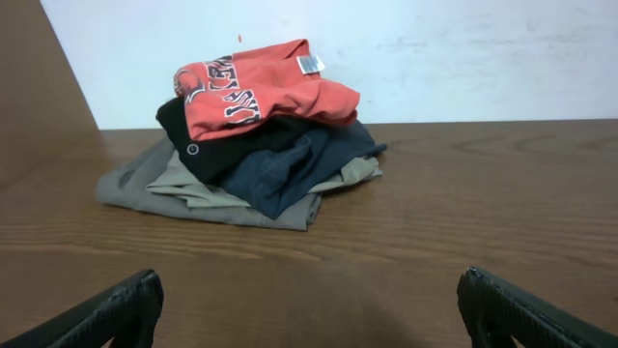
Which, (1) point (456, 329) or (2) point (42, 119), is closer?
(1) point (456, 329)

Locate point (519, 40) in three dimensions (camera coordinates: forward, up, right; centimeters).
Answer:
(50.2, 21.8, 33.7)

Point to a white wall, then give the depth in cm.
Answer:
(463, 48), 51.6 cm

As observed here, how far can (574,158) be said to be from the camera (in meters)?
0.46

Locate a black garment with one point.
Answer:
(208, 145)

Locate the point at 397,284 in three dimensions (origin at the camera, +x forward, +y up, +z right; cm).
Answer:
(28.9, -10.1, 7.9)

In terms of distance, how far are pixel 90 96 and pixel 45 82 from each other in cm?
8.1

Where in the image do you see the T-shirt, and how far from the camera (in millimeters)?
[256,92], 380 millimeters

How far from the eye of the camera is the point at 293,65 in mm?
462

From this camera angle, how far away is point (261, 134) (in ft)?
1.24

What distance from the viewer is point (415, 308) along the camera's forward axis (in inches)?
10.49

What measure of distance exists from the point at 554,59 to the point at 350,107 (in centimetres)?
39.2

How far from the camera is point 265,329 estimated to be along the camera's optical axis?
259mm

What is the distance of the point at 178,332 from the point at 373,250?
7.68 inches

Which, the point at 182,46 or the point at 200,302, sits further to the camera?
the point at 182,46

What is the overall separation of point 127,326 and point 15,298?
0.34m

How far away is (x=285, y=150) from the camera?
1.231 ft

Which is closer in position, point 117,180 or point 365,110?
point 117,180

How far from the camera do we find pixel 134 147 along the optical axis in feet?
1.91

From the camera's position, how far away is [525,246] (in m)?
0.32
